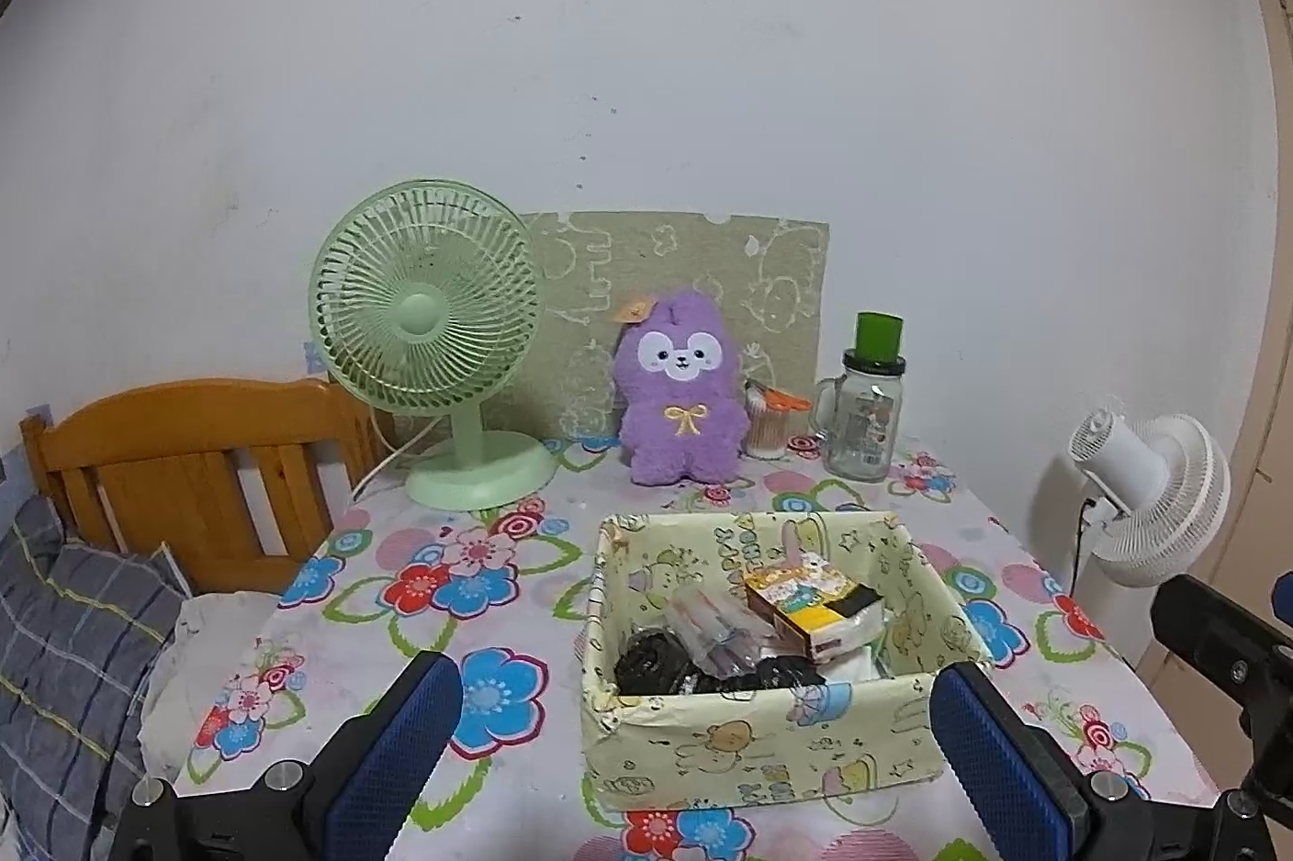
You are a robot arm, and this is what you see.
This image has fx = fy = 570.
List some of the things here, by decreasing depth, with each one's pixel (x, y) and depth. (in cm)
- cotton swab container: [771, 412], 64.0 cm
- white electric fan: [1163, 482], 61.5 cm
- glass mason jar mug: [855, 414], 59.9 cm
- purple plush toy: [675, 370], 58.4 cm
- green electric fan: [424, 299], 39.6 cm
- clear plastic package: [725, 640], 27.0 cm
- yellow cardboard box: [832, 740], 24.0 cm

